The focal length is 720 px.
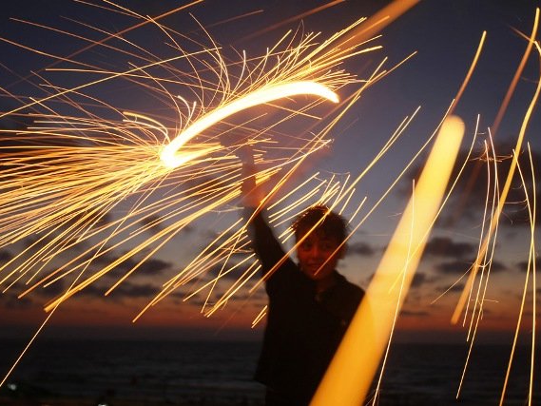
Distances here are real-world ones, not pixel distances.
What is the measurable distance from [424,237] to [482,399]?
34224 mm

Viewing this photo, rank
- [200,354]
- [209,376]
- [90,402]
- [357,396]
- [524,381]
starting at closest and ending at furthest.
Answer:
1. [357,396]
2. [90,402]
3. [524,381]
4. [209,376]
5. [200,354]

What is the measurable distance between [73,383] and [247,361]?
19.0 m

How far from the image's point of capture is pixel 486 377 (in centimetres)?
4813

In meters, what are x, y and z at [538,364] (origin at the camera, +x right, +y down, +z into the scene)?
(23.38, 14.09, 62.28)

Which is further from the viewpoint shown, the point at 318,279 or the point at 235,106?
the point at 235,106

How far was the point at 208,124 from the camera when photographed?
389 centimetres

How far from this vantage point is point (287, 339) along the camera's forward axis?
9.69ft

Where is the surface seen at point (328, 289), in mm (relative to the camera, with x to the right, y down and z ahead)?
(248, 370, 3067)

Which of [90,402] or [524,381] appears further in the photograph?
[524,381]

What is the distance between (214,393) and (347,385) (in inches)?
1361

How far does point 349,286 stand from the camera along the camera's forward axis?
120 inches

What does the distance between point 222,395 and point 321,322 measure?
34207 mm

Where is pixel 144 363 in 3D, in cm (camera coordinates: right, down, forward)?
(-1072, 1372, 6151)

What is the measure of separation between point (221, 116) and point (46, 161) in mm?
1332

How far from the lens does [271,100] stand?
3.99 meters

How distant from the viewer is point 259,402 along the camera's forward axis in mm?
27307

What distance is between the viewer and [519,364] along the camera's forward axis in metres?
57.1

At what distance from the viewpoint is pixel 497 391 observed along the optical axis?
3953 cm

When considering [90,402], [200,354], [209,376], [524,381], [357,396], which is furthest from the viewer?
[200,354]

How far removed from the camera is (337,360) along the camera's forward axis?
2941mm

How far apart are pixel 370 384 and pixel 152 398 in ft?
102
